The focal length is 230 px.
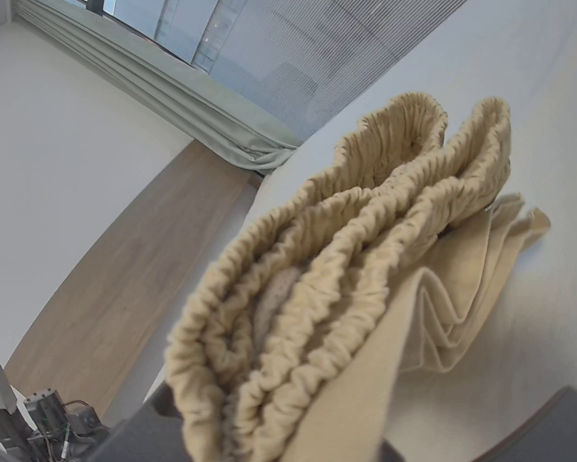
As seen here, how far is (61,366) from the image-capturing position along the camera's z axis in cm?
51.6

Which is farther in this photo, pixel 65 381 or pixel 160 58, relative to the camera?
pixel 160 58

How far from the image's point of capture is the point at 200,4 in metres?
0.763

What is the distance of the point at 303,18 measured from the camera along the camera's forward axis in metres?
0.776

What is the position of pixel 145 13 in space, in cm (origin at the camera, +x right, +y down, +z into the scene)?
(-72.9, -118.9, 79.2)

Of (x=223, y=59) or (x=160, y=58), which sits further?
(x=223, y=59)

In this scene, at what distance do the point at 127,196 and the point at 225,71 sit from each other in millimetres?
812

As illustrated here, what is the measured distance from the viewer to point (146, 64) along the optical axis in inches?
33.75

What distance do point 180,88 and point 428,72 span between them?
1055mm

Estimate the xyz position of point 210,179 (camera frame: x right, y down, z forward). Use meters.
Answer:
(-0.390, -0.260, 1.120)

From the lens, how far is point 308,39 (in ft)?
2.777

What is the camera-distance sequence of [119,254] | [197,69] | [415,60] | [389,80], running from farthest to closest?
1. [197,69]
2. [119,254]
3. [389,80]
4. [415,60]

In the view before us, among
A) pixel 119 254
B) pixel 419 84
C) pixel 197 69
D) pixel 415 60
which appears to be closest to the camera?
pixel 419 84

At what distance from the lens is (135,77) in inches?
35.48

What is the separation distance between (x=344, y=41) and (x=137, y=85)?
1.065m

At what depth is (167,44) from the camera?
93.2 cm

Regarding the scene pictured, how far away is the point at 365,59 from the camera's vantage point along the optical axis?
859 millimetres

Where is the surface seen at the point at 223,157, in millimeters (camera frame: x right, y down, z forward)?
(-335, -385, 1153)

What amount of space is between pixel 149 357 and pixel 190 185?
77.0cm

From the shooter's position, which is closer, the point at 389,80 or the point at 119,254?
the point at 389,80

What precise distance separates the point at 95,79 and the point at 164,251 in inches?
47.42

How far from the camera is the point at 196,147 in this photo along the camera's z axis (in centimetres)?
113.5

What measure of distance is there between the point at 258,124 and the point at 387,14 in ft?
2.511
